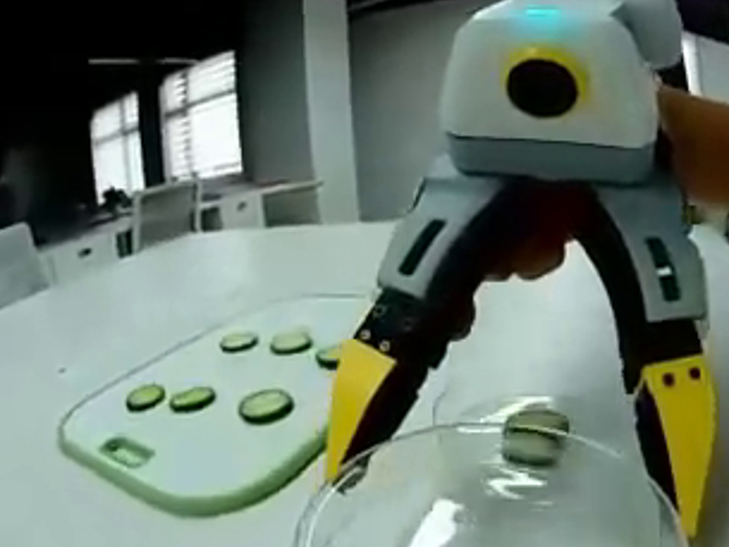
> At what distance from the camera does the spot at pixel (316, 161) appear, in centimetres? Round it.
440 cm
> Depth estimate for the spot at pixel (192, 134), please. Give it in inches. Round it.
205 in
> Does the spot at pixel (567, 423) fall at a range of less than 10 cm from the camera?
No
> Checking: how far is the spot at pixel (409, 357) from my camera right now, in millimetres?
167 mm
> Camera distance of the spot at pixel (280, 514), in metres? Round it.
0.19 m
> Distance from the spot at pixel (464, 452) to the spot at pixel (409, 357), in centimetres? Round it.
4 cm
